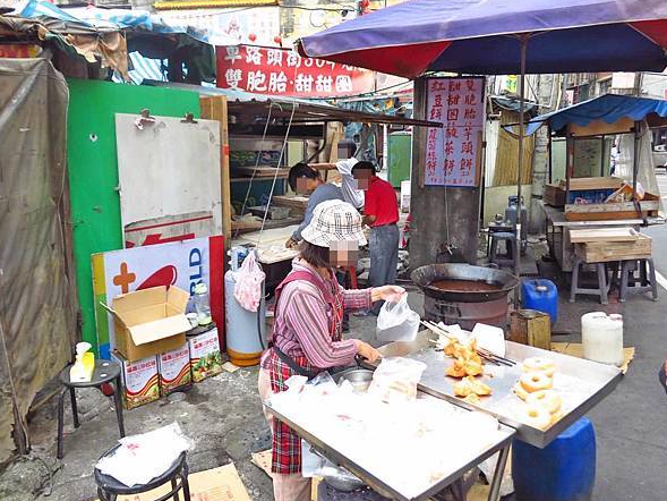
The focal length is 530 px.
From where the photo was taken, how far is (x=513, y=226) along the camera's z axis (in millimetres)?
10183

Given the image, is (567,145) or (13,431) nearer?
(13,431)

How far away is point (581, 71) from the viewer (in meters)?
8.72

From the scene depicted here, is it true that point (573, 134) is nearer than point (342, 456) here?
No

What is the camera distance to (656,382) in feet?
18.0

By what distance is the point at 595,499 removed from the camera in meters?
3.66

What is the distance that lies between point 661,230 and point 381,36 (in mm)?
12463

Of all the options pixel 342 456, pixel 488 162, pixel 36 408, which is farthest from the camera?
pixel 488 162

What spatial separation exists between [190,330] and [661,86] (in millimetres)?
31355

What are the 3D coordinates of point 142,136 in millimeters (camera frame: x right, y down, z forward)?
(-1861, -1106, 5143)

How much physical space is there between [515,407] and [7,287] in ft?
11.4

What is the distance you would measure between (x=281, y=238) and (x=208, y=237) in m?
1.62

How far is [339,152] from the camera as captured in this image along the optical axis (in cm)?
1485

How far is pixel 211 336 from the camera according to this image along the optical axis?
547 centimetres

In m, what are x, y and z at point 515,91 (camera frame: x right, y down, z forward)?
(5.70, -4.98, 16.61)

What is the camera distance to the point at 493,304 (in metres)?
4.80

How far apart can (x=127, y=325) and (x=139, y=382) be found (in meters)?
0.53

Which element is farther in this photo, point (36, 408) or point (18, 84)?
point (36, 408)

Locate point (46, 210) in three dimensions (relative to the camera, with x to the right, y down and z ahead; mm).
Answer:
(-2277, -319, 4199)

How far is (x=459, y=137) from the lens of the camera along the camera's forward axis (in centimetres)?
872

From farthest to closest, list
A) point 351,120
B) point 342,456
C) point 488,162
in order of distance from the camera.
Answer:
point 488,162 → point 351,120 → point 342,456

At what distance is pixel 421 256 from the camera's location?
31.2ft

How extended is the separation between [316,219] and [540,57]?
6.86 metres
